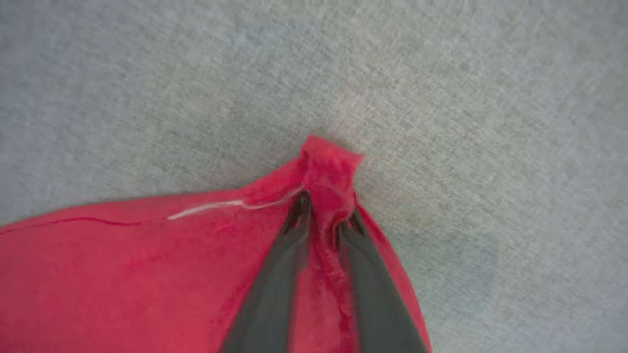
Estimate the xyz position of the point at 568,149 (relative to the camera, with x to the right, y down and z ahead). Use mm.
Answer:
(92, -10, 83)

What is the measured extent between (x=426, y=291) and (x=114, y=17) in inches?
6.10

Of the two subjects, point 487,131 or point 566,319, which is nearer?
point 487,131

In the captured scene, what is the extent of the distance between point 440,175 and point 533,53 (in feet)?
0.173

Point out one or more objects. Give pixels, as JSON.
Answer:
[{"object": "garment", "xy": [122, 275]}]

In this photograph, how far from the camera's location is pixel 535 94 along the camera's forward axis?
0.273ft

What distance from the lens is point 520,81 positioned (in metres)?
0.083

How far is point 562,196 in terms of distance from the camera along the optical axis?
8.6 centimetres

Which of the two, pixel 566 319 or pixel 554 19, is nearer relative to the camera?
pixel 554 19

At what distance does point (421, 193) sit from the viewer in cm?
9.2

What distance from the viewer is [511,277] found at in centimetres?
9.5

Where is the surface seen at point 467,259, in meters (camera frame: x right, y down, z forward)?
(0.060, 0.033, 0.093)

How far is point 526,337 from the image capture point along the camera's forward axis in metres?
0.109

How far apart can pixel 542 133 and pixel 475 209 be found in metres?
0.036

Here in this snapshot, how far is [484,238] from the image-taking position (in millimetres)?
91

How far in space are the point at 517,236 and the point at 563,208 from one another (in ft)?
0.065

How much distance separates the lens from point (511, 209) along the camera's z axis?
88 mm
